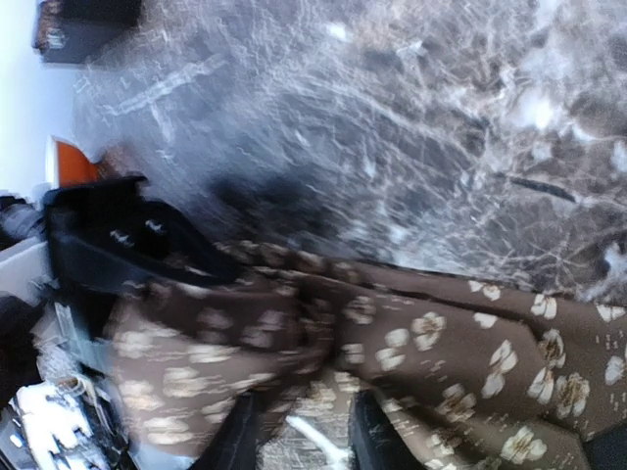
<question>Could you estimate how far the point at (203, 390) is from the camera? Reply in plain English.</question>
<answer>That's 8.6 centimetres.</answer>
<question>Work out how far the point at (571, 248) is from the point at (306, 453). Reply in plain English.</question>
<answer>Roughly 14.4 centimetres.</answer>
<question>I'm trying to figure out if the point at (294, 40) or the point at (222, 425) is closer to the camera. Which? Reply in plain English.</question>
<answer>The closer one is the point at (222, 425).</answer>
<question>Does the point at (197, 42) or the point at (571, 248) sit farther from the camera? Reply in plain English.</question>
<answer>The point at (197, 42) is more distant.</answer>
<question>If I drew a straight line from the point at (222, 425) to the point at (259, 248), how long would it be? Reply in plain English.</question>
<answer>About 8.0 centimetres, straight-line.</answer>
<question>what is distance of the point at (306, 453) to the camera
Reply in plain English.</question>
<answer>14.0 centimetres.</answer>
